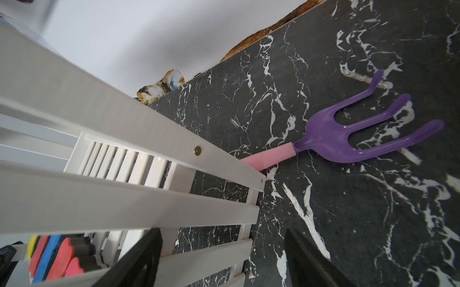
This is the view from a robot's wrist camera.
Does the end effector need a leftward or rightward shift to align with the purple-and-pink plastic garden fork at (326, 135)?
right
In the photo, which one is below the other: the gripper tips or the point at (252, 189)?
the gripper tips
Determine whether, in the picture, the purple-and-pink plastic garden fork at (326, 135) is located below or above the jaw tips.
above
